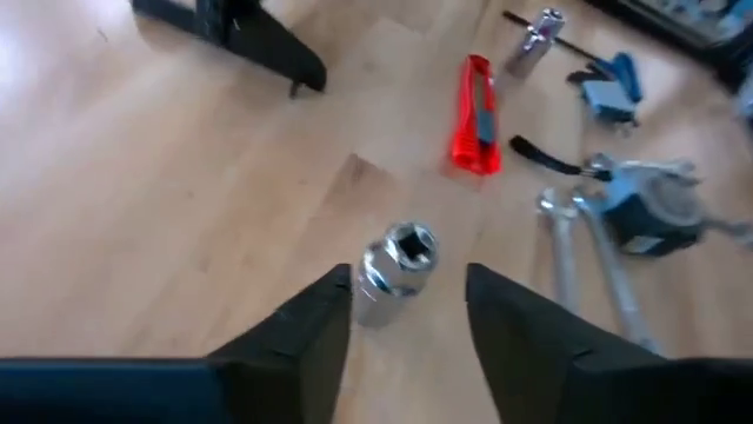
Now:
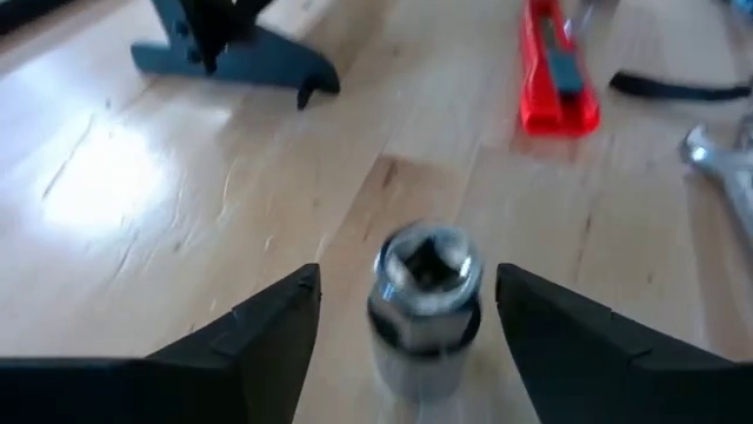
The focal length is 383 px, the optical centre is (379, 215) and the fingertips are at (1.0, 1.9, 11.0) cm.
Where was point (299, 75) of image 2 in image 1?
[295, 68]
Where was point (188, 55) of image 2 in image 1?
[212, 27]
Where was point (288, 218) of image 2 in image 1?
[281, 190]
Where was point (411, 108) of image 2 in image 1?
[376, 122]
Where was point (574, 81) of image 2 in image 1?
[490, 136]
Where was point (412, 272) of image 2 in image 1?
[402, 247]
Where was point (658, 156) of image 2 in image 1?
[526, 199]
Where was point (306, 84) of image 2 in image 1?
[301, 78]
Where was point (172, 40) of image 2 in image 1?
[199, 6]
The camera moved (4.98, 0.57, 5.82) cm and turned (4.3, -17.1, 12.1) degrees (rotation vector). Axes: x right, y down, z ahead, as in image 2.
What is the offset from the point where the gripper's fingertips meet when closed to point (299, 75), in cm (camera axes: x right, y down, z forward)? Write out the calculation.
Same point in image 1: (295, 68)
Lens distortion: small
Corrected for the turn = (295, 68) rotated by (-4.3, 17.1, -12.1) degrees = (386, 112)
Parallax in x = 386 − 299 = 87 px
Pixels from centre = 386 − 379 = 7 px
Depth = (focal length × move right − pixels from centre × move ahead) ÷ parallax = (383 × 4.98 − 7 × 5.82) ÷ 87 = (1907.34 − 40.74) ÷ 87 = 1866.6 ÷ 87 = 21.5 cm
Right of the camera = (x − centre x) × depth ÷ focal length = (299 − 379) × 21.5 ÷ 383 = -4.5 cm
Down from the camera = (y − centre y) × depth ÷ focal length = (75 − 215) × 21.5 ÷ 383 = -7.9 cm
Offset = (right, down, depth) − fingertips = (-4.5, -7.9, 21.5) − (1.0, 1.9, 11.0) = (-5.5, -9.8, 10.5) cm
Between the fingers? no
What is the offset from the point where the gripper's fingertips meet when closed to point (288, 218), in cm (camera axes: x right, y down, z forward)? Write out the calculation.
Same point in image 1: (281, 190)
Lens distortion: small
Corrected for the turn = (281, 190) rotated by (-4.3, 17.1, -12.1) degrees = (397, 228)
Parallax in x = 397 − 288 = 109 px
Pixels from centre = 397 − 379 = 18 px
Depth = (focal length × move right − pixels from centre × move ahead) ÷ parallax = (383 × 4.98 − 18 × 5.82) ÷ 109 = (1907.34 − 104.76) ÷ 109 = 1802.58 ÷ 109 = 16.5 cm
Right of the camera = (x − centre x) × depth ÷ focal length = (288 − 379) × 16.5 ÷ 383 = -3.9 cm
Down from the camera = (y − centre y) × depth ÷ focal length = (218 − 215) × 16.5 ÷ 383 = 0.1 cm
Offset = (right, down, depth) − fingertips = (-3.9, 0.1, 16.5) − (1.0, 1.9, 11.0) = (-4.9, -1.8, 5.5) cm
Between the fingers? no
